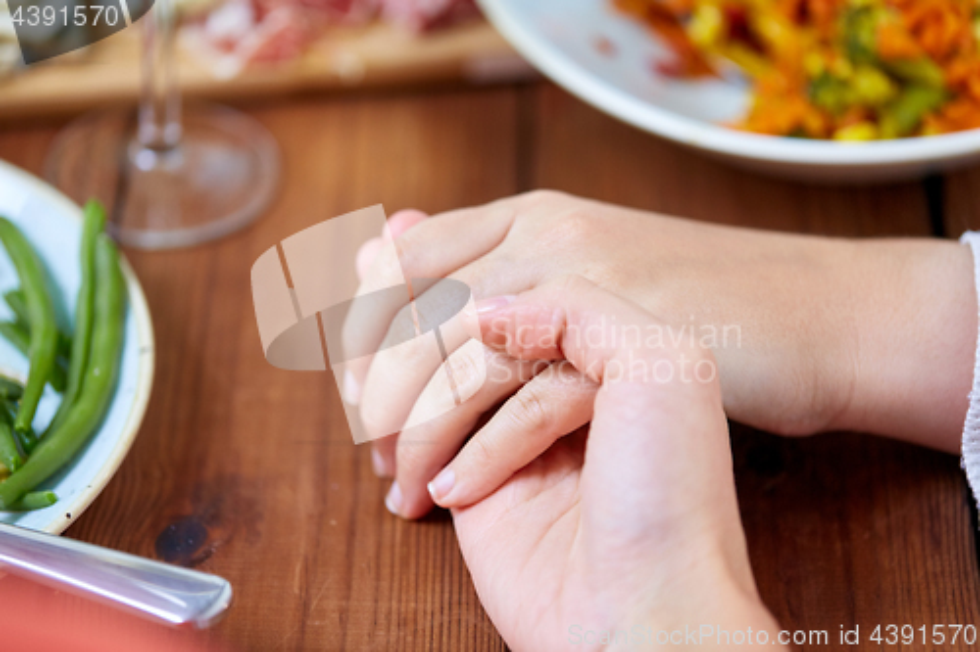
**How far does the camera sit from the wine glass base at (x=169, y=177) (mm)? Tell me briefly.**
It's 458 millimeters away.

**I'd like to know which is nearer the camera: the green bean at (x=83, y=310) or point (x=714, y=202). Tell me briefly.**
That would be the green bean at (x=83, y=310).

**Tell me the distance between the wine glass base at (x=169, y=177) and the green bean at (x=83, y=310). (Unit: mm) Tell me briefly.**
Around 98 millimeters, point to point.

